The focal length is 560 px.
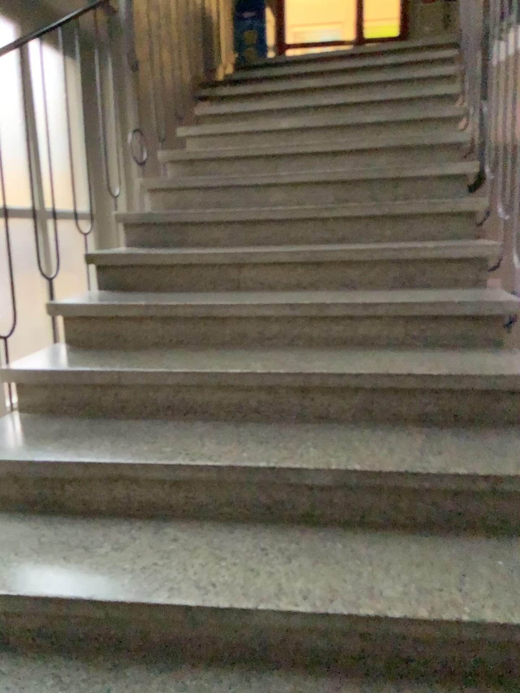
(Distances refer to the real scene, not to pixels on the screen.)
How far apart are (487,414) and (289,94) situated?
2.94 metres

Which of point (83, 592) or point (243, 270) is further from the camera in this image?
point (243, 270)

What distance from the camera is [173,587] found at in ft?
3.85

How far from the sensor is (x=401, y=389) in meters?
1.62

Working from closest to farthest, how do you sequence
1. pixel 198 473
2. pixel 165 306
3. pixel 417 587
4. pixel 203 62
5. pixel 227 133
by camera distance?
pixel 417 587, pixel 198 473, pixel 165 306, pixel 227 133, pixel 203 62

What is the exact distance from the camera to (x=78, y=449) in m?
1.51

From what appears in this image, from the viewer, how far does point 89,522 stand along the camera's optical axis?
4.76 feet

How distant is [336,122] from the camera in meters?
3.36

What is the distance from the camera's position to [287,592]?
1.15 meters

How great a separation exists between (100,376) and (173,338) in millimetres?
312

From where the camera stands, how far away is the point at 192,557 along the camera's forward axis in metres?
1.27

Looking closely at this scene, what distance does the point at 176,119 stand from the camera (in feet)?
11.8

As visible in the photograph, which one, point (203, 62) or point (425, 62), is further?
point (203, 62)

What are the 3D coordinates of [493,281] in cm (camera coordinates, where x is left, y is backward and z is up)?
(-86, -209, 21)

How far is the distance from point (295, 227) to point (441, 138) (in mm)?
1119

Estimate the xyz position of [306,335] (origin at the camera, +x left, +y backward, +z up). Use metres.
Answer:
(-0.16, -1.93, 0.01)

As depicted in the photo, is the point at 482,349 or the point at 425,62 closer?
the point at 482,349

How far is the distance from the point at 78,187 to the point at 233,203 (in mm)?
1155

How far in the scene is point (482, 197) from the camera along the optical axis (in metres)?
2.31

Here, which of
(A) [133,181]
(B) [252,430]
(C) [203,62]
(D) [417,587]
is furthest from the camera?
(C) [203,62]

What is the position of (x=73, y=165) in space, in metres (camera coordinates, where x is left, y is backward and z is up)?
(1.09, -3.31, 1.02)

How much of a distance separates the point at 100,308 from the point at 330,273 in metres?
0.88

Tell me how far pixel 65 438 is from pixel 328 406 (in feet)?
2.48
